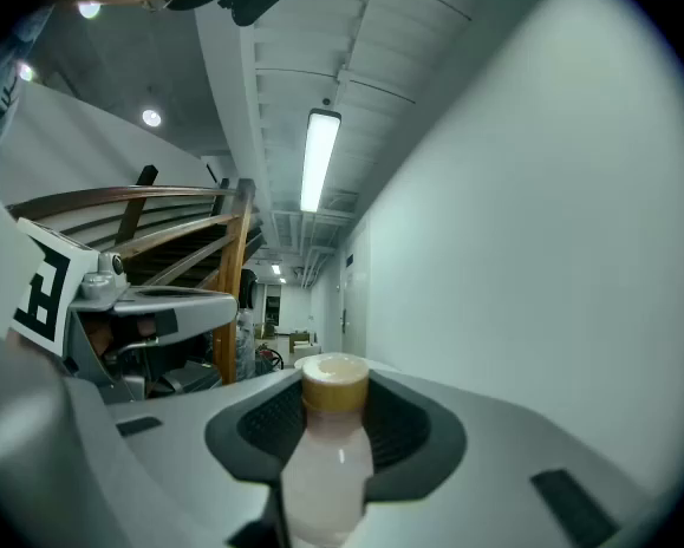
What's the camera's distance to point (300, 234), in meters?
Its depth is about 2.40 meters.
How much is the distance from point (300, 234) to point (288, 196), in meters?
The distance is about 0.61 meters.
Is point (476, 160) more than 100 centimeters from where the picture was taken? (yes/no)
No.
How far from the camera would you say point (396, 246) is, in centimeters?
Roughly 108 centimeters from the viewpoint.
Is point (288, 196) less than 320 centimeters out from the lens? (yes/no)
Yes.
